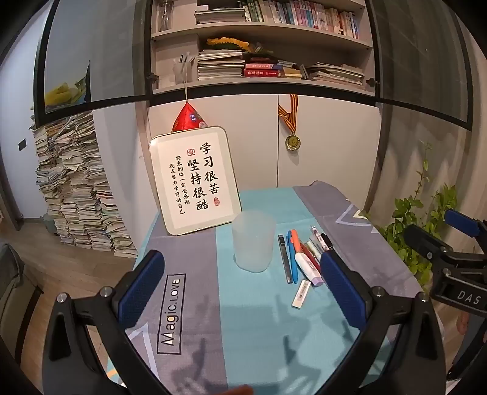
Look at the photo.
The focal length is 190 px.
How do I get the frosted cup at (252,228) to the location of the blue pen at (288,238)? Answer in camera directions: left/right, up/down, forward/back. A rough figure will do. -> Right 3 inches, down 1 inch, forward 3 inches
Does the frosted cup exceed the width that fits between gripper fingers opened to 2 inches? -> Yes
